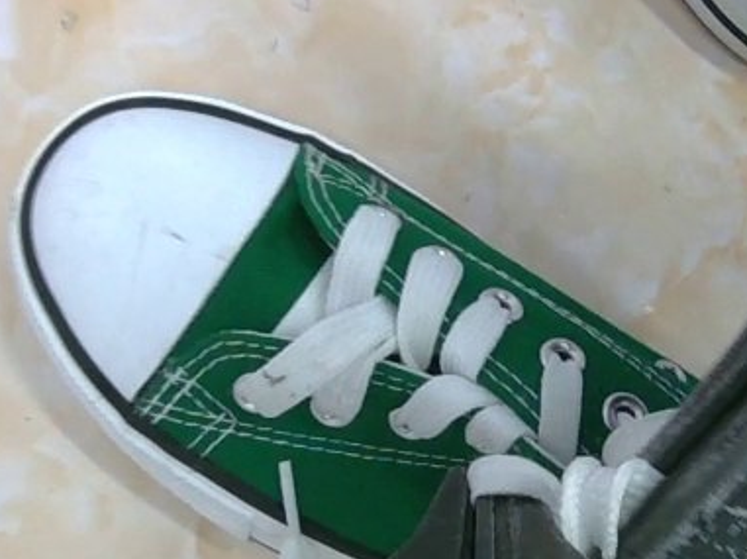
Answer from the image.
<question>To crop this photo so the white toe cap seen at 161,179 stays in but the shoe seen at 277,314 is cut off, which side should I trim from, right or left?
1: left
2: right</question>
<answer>2</answer>
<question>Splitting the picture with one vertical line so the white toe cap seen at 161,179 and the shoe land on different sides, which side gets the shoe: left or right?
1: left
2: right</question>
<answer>2</answer>
